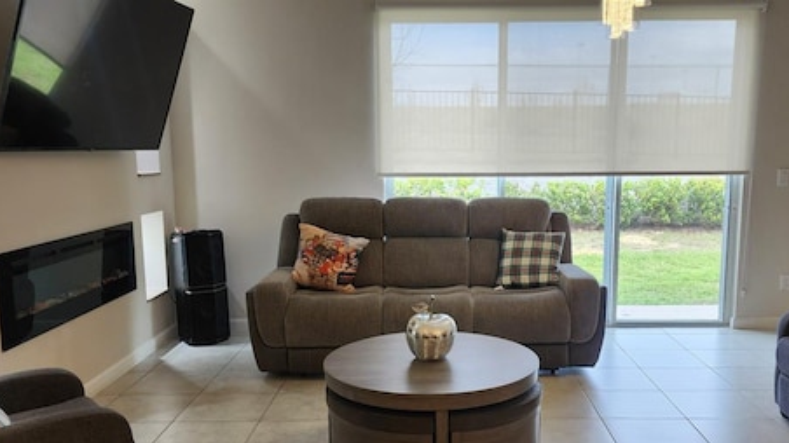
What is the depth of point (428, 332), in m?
2.973
